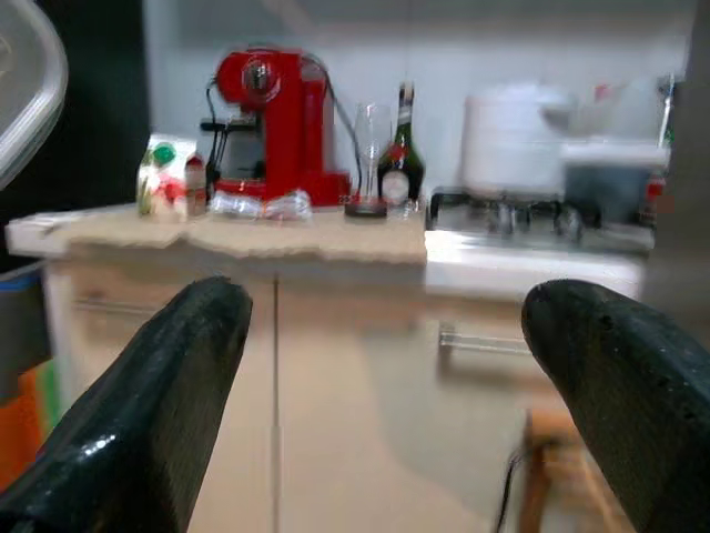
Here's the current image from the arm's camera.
Input: Depth estimate for the bottle at (402, 154), please. Tell me briefly.
Output: That's 814 mm.
Input: Depth estimate for the red coffee machine at (272, 123), please. Tell me briefly.
Output: That's 792 mm.
Input: Depth estimate for the spot at pixel (455, 57), please. Tell me briefly.
Output: That's 895 mm.
Input: Depth estimate for the spot at pixel (151, 103), please. Tell me briefly.
Output: That's 1005 mm.
Input: Depth estimate for the spot at pixel (423, 123), please. Tell me briefly.
Output: That's 936 mm.
Input: Depth estimate for the spot at pixel (361, 277), please. Tell me briefly.
Output: That's 462 mm.
